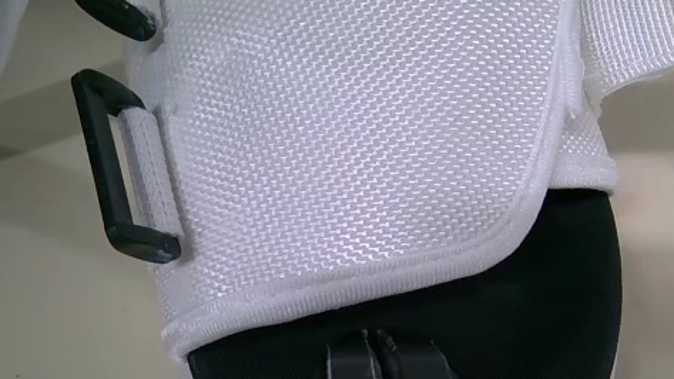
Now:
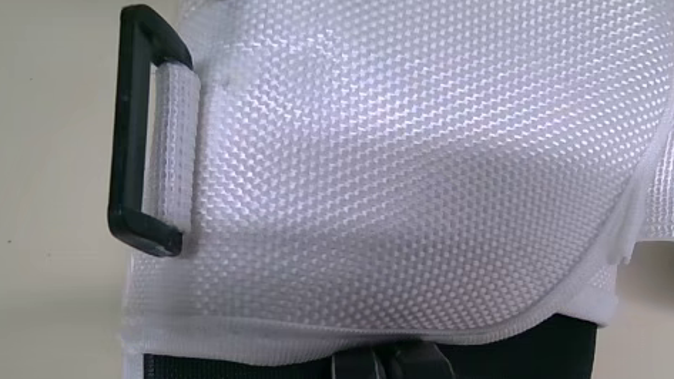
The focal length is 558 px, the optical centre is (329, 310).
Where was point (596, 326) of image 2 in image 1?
on the gripper
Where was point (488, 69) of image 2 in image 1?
moved
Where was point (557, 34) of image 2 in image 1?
out of view
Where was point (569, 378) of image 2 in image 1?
on the gripper
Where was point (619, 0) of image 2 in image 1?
out of view
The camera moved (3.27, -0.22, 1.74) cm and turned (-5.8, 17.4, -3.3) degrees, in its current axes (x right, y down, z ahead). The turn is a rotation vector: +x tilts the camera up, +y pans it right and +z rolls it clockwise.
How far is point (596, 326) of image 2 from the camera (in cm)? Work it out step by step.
In image 1: it moves with the camera, so can't triangulate
Depth by eye ≈ 11.4 cm
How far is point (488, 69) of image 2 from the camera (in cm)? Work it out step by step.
In image 1: it moved, so can't triangulate
Depth by eye ≈ 8.6 cm
